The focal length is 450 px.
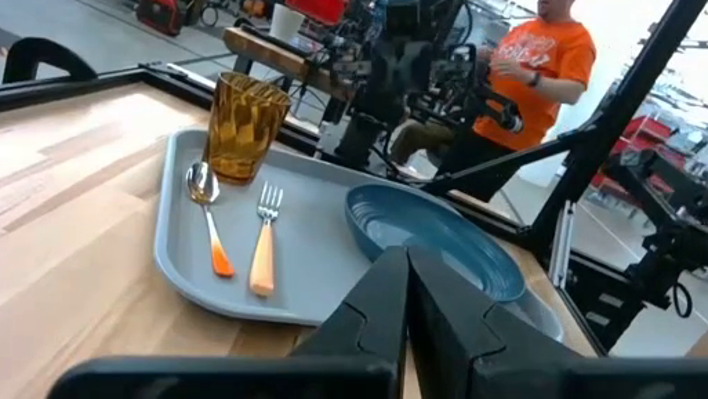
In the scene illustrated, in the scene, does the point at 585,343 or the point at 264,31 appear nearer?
the point at 585,343

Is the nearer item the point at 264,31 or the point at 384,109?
the point at 384,109

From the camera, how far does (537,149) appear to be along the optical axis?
2.459ft

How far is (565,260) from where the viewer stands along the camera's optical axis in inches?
28.24

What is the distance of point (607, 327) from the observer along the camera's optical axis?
0.820 meters

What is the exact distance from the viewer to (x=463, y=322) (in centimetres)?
6.8

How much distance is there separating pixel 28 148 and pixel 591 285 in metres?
0.863

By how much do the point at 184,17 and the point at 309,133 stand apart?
5432mm

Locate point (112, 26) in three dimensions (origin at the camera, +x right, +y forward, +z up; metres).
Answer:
(-2.366, 4.389, 1.693)

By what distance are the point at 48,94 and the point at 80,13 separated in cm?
474.3

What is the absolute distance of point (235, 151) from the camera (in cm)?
53.0

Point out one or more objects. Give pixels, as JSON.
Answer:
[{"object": "orange shirt", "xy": [547, 55]}]

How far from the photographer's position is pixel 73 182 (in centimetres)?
42.8

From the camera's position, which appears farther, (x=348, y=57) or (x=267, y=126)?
(x=348, y=57)

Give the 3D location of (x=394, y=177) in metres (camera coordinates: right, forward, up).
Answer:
(0.069, 0.769, 0.038)

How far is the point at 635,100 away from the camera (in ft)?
2.302

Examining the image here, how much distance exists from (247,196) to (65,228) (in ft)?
0.666

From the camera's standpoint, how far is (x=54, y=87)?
0.549m
